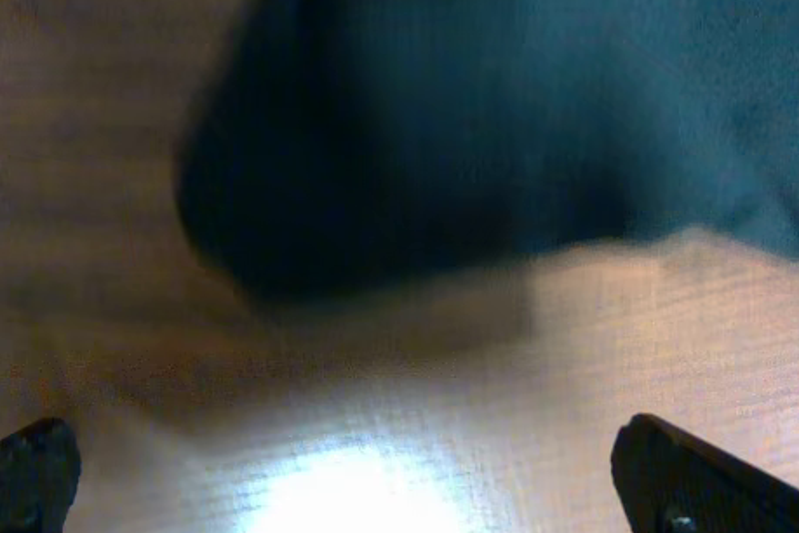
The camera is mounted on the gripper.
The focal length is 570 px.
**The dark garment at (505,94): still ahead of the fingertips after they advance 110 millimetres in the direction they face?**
No.

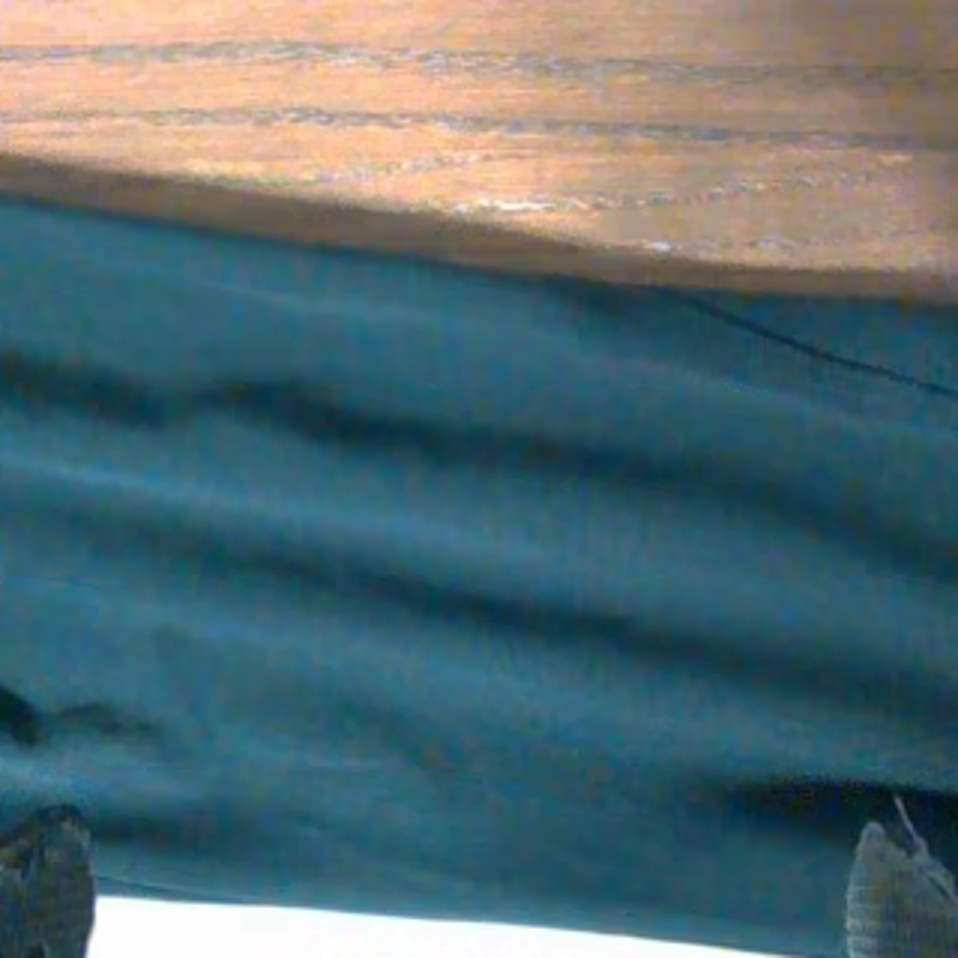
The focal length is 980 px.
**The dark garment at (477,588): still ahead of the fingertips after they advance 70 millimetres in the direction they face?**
Yes.

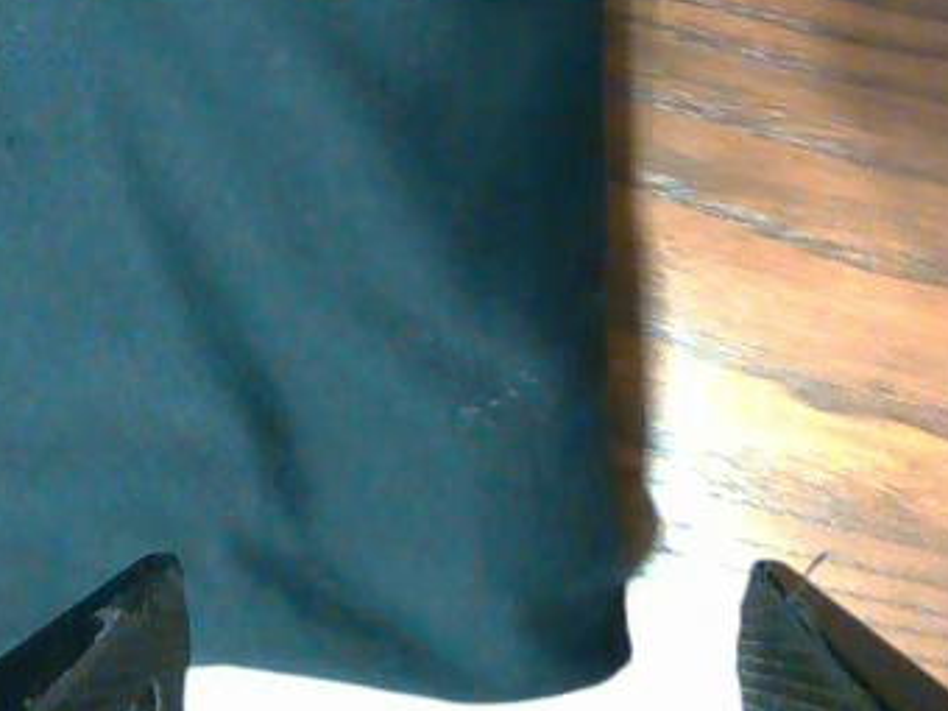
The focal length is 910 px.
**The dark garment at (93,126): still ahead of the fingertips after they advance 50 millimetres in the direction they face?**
Yes.

